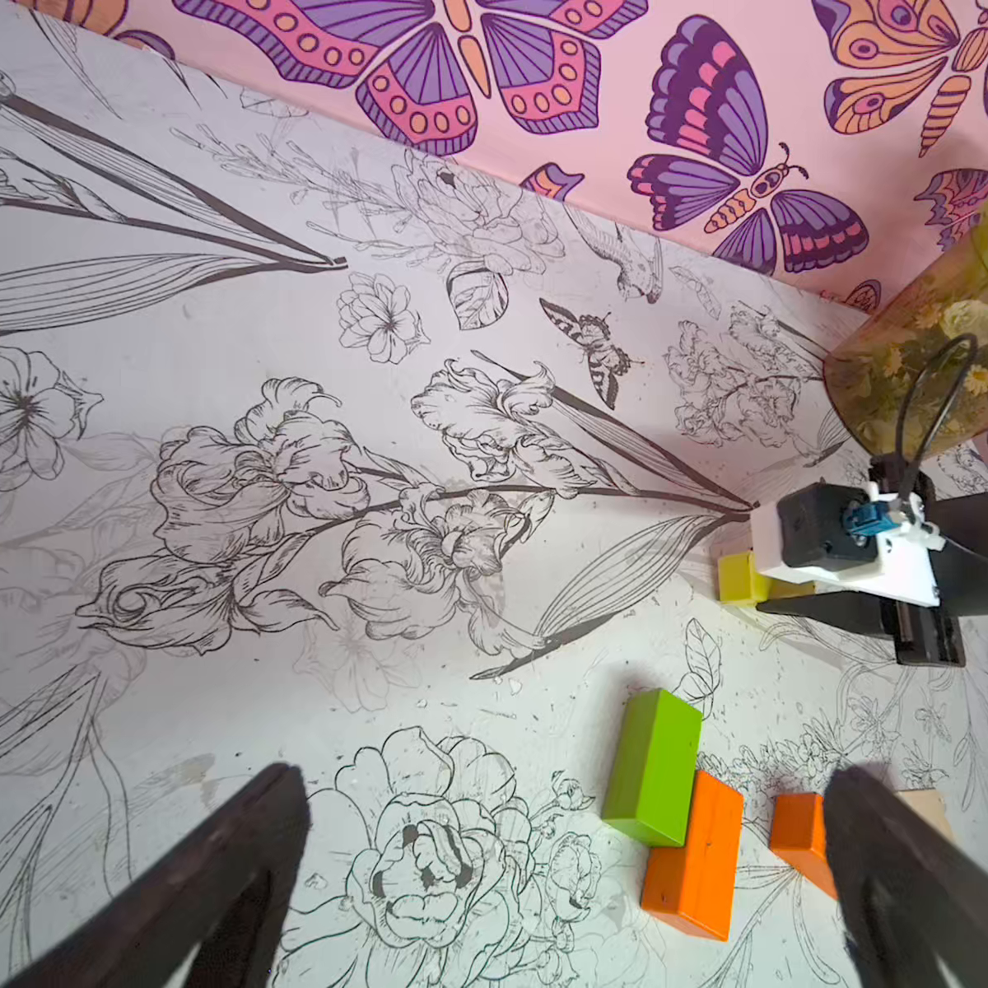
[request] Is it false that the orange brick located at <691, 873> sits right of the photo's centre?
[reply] no
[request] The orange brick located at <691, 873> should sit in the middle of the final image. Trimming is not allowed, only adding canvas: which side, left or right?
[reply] right
